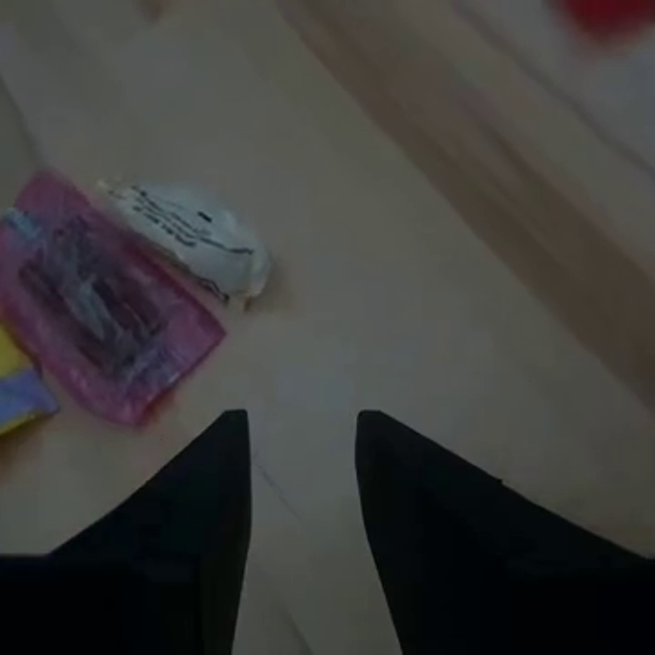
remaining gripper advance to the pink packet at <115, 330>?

0.102 metres

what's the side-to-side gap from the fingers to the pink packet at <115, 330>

0.059 metres to the left

